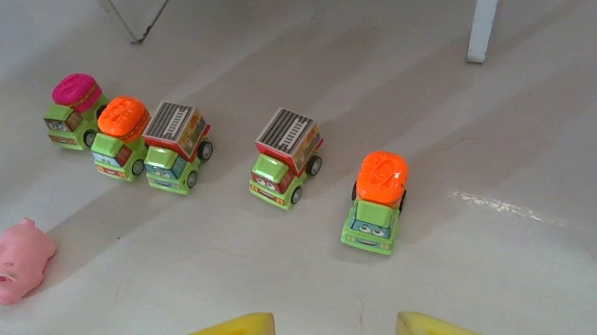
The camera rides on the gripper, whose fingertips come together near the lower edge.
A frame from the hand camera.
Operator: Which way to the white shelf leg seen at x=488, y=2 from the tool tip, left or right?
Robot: right
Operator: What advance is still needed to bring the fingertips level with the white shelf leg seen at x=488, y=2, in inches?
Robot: 7.7
